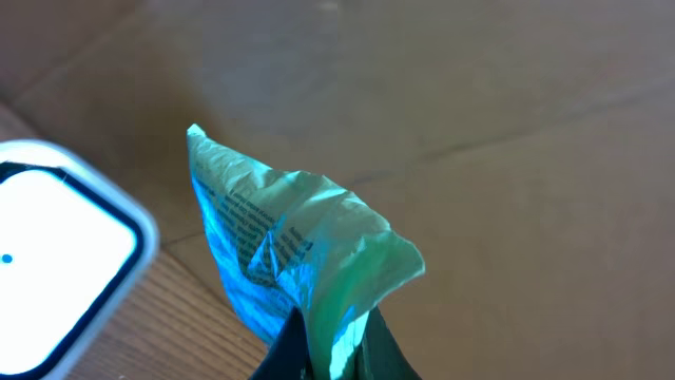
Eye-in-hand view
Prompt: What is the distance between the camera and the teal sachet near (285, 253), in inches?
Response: 3.6 in, roughly.

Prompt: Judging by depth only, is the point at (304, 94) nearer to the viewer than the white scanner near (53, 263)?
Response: No

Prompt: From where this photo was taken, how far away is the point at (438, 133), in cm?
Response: I'd say 20.0 cm.

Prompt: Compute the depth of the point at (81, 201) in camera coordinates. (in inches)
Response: Depth: 6.4 in.

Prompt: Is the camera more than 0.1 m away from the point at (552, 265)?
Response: Yes

